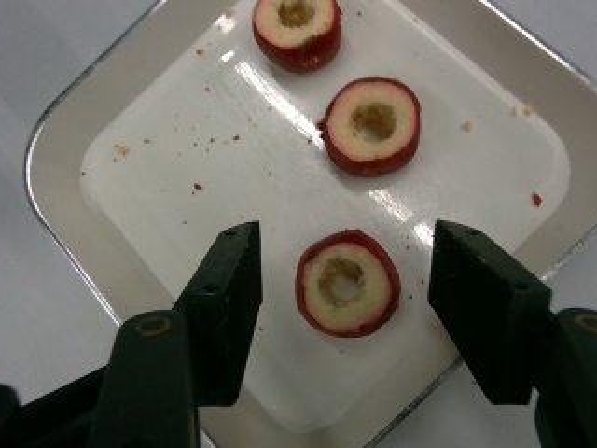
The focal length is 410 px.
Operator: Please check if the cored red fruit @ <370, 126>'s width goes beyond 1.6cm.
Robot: Yes.
